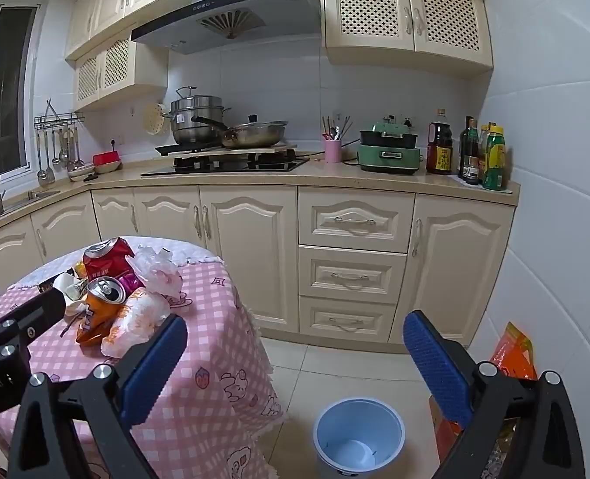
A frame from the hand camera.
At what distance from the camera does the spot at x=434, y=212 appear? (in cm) 83.9 centimetres
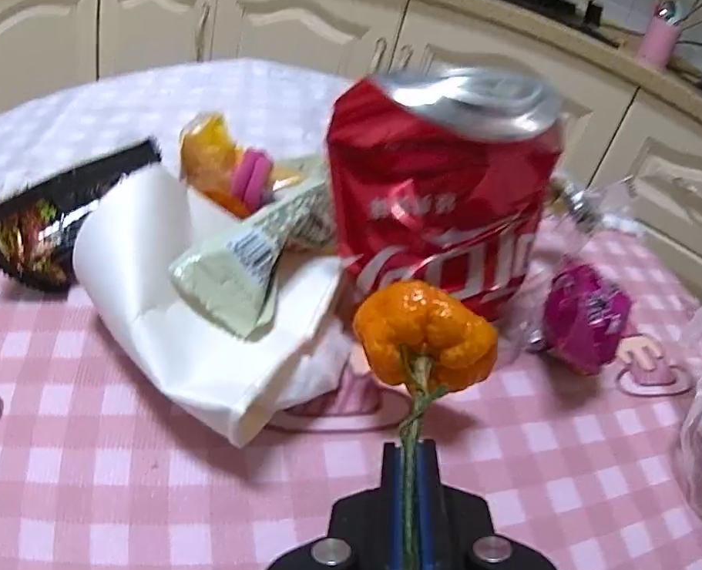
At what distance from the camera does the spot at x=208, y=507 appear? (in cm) 12.1 centimetres
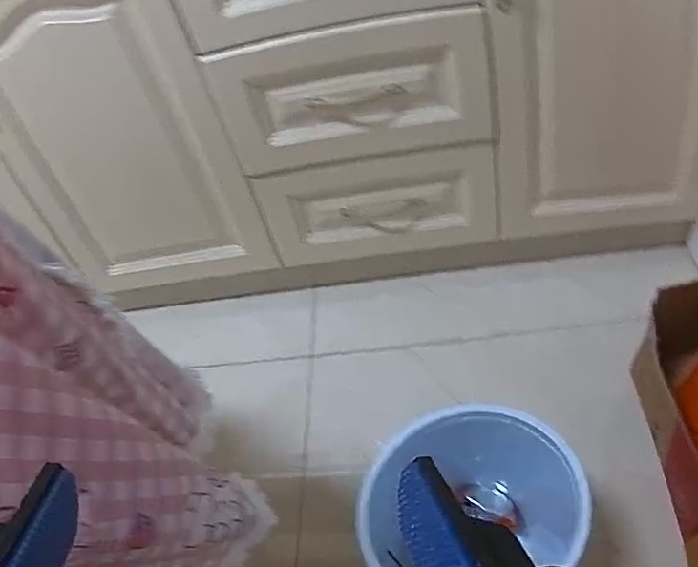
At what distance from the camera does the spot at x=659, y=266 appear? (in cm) 106.2 centimetres
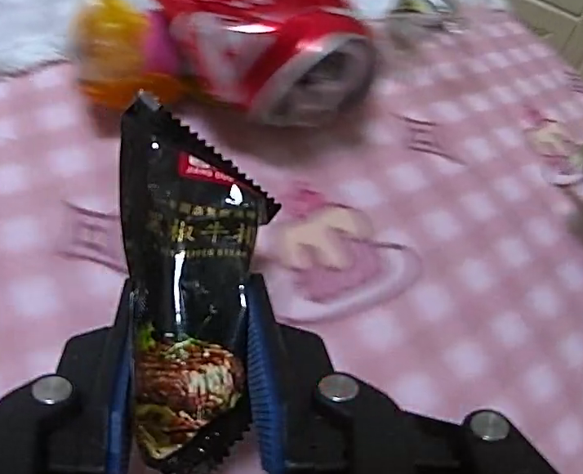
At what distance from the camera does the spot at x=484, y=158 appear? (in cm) 21.9 centimetres
